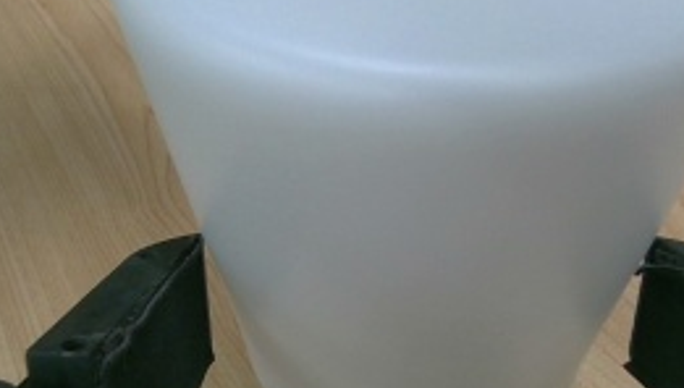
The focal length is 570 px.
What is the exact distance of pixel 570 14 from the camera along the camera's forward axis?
47mm

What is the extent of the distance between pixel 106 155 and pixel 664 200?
208 millimetres

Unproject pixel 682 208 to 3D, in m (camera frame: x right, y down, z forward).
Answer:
(0.116, 0.005, 0.187)

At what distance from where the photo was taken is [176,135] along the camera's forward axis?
0.063 meters

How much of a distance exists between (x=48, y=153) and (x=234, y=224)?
193mm

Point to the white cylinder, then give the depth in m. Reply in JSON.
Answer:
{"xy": [446, 179], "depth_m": 0.058}

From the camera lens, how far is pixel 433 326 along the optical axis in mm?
80

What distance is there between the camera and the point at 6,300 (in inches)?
7.25

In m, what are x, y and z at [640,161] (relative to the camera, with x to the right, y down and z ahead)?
(0.032, -0.004, 0.060)

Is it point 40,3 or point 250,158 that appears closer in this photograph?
point 250,158

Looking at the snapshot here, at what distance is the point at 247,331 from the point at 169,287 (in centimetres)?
1.9

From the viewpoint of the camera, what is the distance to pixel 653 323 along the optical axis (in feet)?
0.277

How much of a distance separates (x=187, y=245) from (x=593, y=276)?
0.059m

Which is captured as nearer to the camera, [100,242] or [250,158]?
[250,158]

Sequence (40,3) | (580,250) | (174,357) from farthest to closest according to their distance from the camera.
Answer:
1. (40,3)
2. (174,357)
3. (580,250)

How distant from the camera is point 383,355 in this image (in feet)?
0.278

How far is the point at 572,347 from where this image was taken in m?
0.081

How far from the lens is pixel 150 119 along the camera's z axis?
0.239 meters
